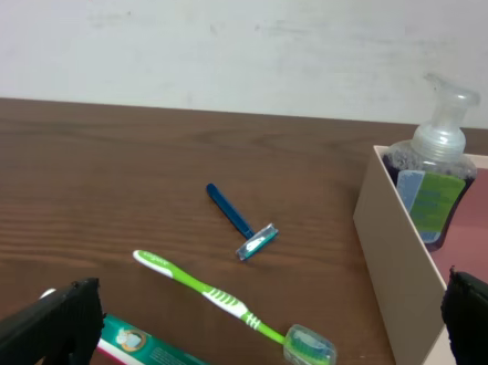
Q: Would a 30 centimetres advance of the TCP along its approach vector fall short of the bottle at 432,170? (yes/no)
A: No.
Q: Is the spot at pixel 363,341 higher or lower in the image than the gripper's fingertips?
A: Lower.
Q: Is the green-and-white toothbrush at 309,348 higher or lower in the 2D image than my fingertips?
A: Lower.
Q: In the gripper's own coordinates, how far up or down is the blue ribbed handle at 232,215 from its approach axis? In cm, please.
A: Down by 13.4 centimetres.
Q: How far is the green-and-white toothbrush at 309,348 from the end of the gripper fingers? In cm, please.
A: 17.2 centimetres.
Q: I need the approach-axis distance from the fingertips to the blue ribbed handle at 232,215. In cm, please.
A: 23.9 centimetres.
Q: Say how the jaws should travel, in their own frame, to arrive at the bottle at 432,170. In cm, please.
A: Right by 14.1 centimetres, then down by 6.5 centimetres, then forward by 20.2 centimetres.
